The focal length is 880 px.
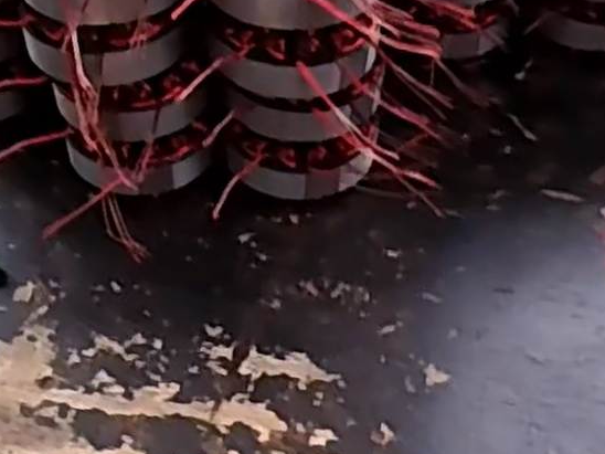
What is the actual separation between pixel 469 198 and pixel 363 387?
0.137 metres

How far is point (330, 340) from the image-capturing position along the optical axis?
43.7cm

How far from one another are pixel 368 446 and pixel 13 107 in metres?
0.293

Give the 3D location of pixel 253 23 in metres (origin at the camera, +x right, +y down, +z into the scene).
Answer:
(-0.024, -0.096, 0.408)

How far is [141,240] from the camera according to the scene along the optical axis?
0.471 m

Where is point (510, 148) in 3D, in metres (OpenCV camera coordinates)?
(0.120, -0.047, 0.526)

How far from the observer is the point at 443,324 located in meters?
0.446

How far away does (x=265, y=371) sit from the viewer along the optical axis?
42.4cm

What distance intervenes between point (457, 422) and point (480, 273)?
0.284 ft

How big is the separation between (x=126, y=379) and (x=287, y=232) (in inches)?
4.73

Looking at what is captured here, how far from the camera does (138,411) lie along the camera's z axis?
16.00 inches

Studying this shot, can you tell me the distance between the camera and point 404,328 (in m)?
0.444

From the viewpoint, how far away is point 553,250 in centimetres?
47.8

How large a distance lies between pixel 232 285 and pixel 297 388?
68 mm

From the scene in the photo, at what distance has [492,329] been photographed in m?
0.446

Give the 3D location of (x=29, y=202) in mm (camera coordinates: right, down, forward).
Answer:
(-155, -14, 483)

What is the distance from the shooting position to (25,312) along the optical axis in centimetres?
43.9

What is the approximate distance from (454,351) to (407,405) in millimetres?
39
